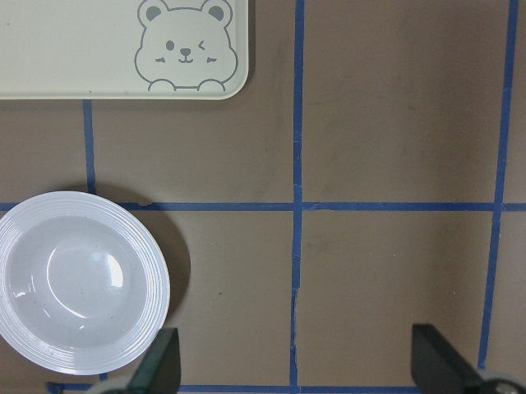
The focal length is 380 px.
**Question:** Tell me how much farther the gripper must advance to line up with the round plate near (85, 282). I need it in inches.
**Answer:** 11.9

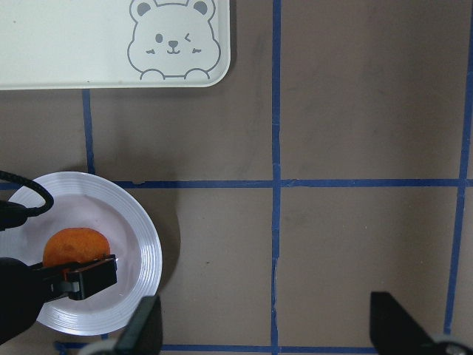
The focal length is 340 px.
**Question:** Tell me how much farther the gripper must advance to line up with the round plate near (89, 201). I need it in inches.
**Answer:** 11.0

